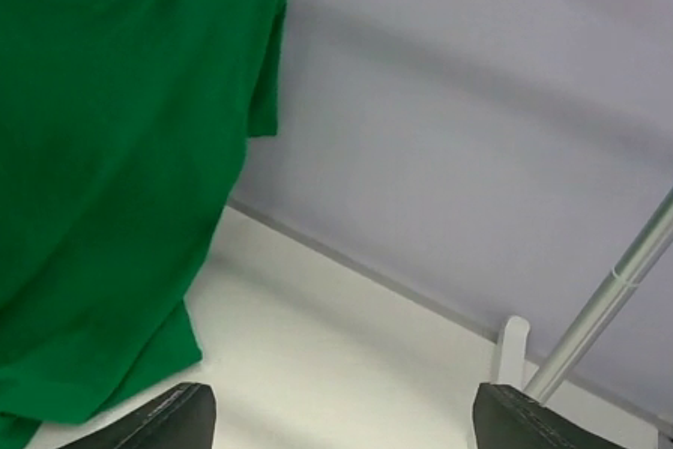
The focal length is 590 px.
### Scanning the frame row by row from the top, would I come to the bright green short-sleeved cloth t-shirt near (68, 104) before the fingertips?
yes

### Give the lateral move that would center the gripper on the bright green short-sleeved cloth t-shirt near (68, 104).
left 8.6 inches

